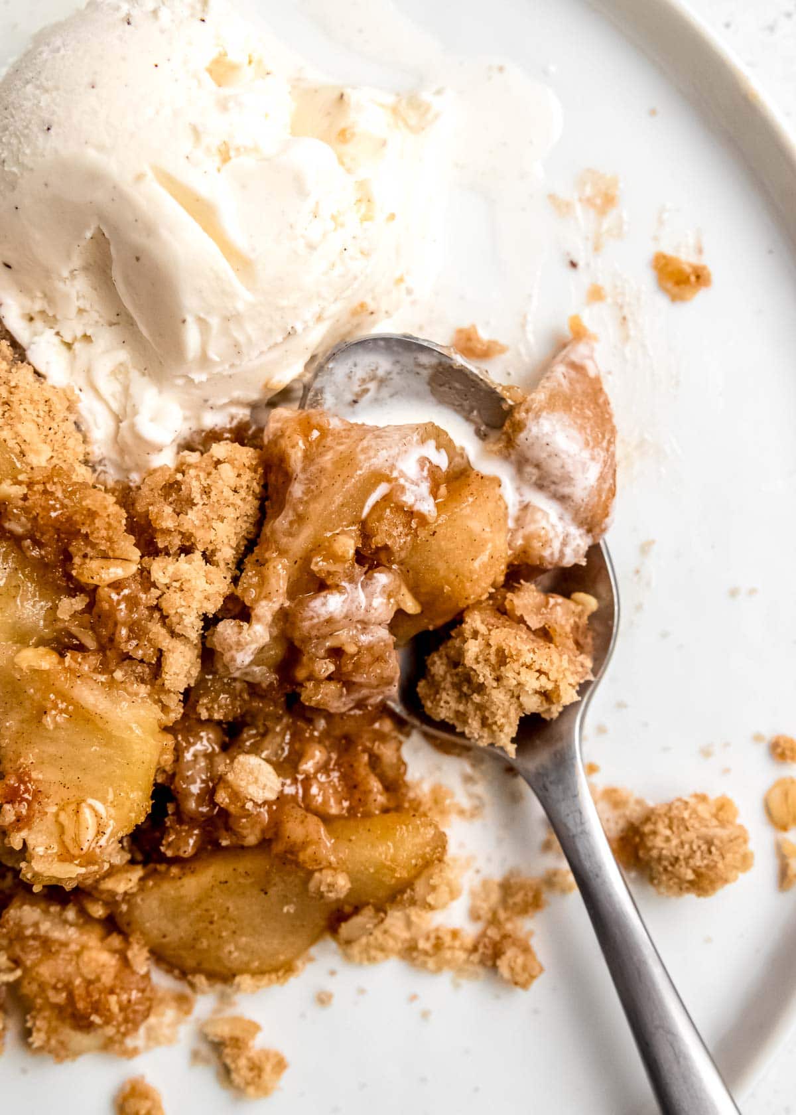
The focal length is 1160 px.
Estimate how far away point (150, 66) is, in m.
0.148
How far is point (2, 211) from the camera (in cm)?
14.9
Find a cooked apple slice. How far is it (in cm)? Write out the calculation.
Position in the image: (271, 895)
Opposite edges: (129, 931), (445, 839)
Size in pixels = √((445 − 129)² + (931 − 839)²) = 329 px
Physical size ≈ 4.5 cm
Depth = focal length × physical size / size in pixels = 1160 × 4.5 / 329 = 15.9 cm
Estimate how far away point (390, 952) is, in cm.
16.4
